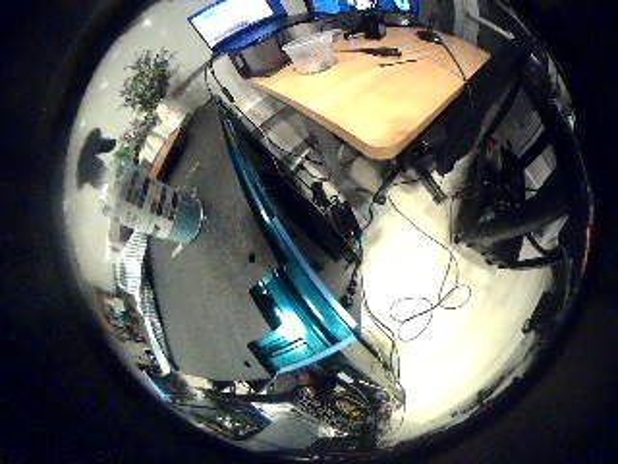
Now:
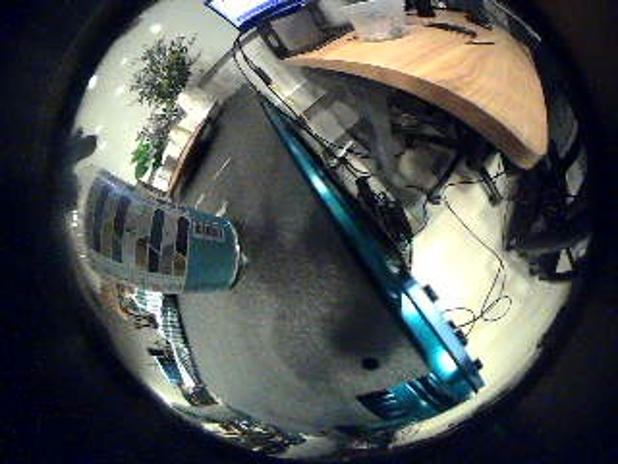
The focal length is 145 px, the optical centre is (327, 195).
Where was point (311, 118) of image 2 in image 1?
[271, 129]
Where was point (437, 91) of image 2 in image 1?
[322, 117]
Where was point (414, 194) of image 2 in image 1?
[362, 196]
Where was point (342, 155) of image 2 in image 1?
[299, 162]
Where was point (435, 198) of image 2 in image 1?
[380, 198]
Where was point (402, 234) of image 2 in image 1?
[352, 232]
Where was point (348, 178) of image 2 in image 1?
[305, 183]
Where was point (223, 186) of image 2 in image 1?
[192, 184]
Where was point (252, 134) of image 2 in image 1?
[213, 147]
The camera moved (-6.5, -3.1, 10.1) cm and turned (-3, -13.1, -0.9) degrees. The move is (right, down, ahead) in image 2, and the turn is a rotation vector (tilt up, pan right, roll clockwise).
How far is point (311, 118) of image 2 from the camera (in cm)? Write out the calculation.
Same point in image 1: (271, 129)
Lens distortion: too large to triangulate
Depth by eye ≈ 82.0 cm
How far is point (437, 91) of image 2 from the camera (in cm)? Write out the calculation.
Same point in image 1: (322, 117)
Lens distortion: too large to triangulate
Depth by eye ≈ 9.7 cm
